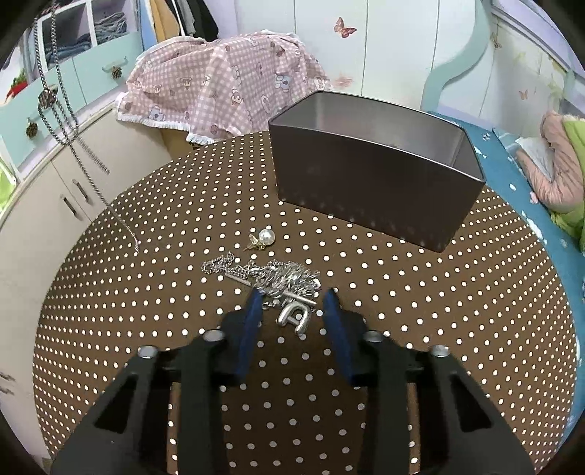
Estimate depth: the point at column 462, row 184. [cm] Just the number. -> 9.8
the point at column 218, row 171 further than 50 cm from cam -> no
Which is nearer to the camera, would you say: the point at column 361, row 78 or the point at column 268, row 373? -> point at column 268, row 373
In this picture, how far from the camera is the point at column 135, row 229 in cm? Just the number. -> 17.8
